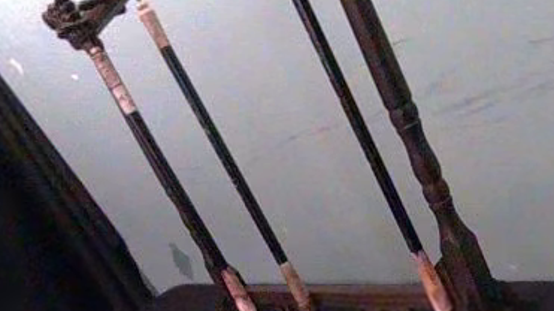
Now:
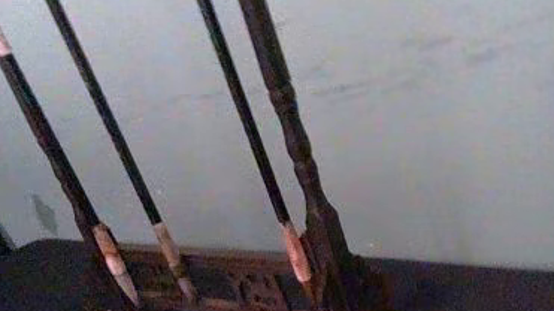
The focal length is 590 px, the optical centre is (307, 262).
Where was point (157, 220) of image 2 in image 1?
[283, 260]
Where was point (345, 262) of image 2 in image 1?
[489, 290]
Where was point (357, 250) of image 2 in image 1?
[500, 275]
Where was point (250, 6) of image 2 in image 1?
[362, 23]
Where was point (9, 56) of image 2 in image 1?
[135, 113]
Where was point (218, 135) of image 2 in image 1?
[339, 166]
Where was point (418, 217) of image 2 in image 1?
out of view
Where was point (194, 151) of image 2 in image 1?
[317, 186]
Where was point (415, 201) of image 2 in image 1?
out of view
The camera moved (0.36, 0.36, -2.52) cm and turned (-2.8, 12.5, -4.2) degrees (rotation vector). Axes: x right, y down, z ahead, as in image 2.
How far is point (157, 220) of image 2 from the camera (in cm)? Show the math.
Same point in image 1: (283, 260)
Lens distortion: small
Corrected for the turn = (283, 260) rotated by (2.8, -12.5, 4.2) degrees = (152, 224)
Shift in x = 152 − 157 = -5 px, too small to triangulate
Estimated depth ≈ 40.9 cm
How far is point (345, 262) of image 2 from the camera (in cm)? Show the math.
Same point in image 1: (489, 290)
Lens distortion: small
Corrected for the turn = (489, 290) rotated by (2.8, -12.5, 4.2) degrees = (353, 269)
Shift in x = 353 − 345 = 8 px, too small to triangulate
Estimated depth ≈ 34.3 cm
